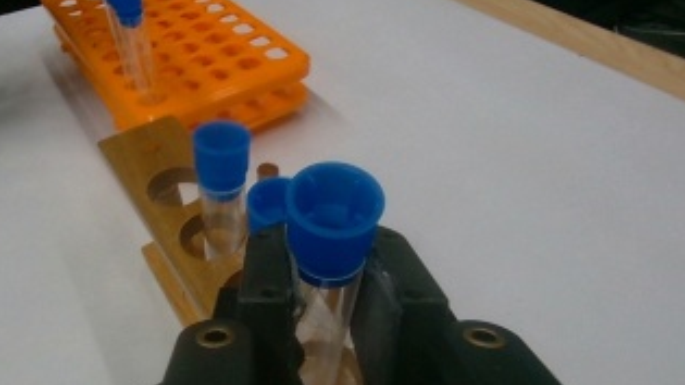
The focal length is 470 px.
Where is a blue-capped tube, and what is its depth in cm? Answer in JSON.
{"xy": [220, 135], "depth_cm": 13.1}
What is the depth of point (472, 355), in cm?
6.4
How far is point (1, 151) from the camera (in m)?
0.34
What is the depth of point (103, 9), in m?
0.38
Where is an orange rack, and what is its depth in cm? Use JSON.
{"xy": [233, 70], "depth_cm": 30.2}
